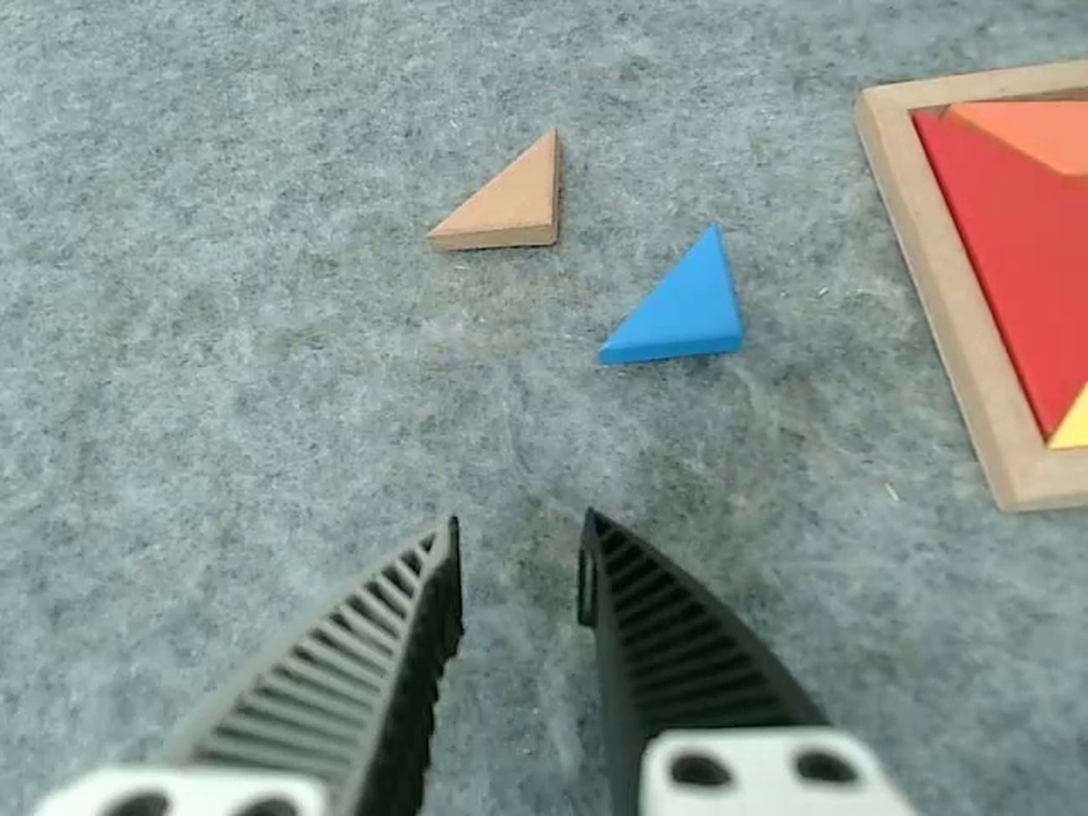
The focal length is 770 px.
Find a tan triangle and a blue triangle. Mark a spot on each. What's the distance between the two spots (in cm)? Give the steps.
Tan triangle: at (512, 211), depth ≈ 20.3 cm
Blue triangle: at (689, 315), depth ≈ 18.6 cm
Difference across the image ≈ 5.3 cm
Depth difference = 20.3 − 18.6 = 1.7 cm
Distance = √(difference across the image² + depth difference²) = √(5.3² + 1.7²) = 5.6 cm
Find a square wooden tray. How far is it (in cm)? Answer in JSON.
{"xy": [1032, 476], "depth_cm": 16.4}
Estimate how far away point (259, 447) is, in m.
0.19
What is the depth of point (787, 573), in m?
0.17
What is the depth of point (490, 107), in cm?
23.6
